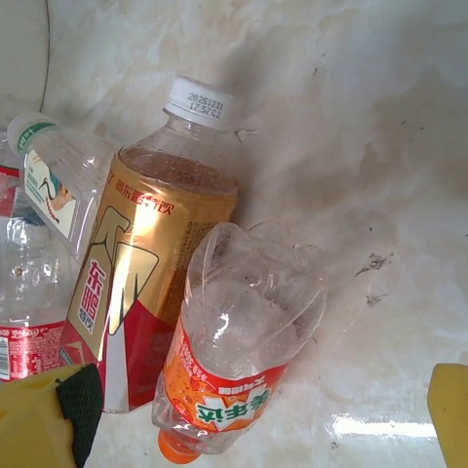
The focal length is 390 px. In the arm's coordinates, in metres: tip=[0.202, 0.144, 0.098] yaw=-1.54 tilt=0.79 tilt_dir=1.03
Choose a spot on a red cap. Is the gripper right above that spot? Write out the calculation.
Red cap: at (175, 450)
Spot straight below the gripper: (400, 312)
Offset right in the picture: about -0.111 m
Offset up in the picture: about -0.089 m
Picture right, in the arm's axes = (cos(yaw), sin(yaw)) = (cos(-1.54), sin(-1.54)) = (0.031, -1.000)
Picture up, in the arm's axes = (-sin(yaw), cos(yaw)) = (1.000, 0.031)
Move = offset right * picture right + offset up * picture up = -0.111 * (0.031, -1.000) + (-0.089) * (1.000, 0.031) = (-0.092, 0.108) m
New position = tip + move = (0.202, 0.144) + (-0.092, 0.108) = (0.110, 0.252) m
Length of the move = sqrt((-0.092)^2 + 0.108^2) = 0.142 m
Lined up (within 0.02 m)? 0.142 >= 0.02, so no
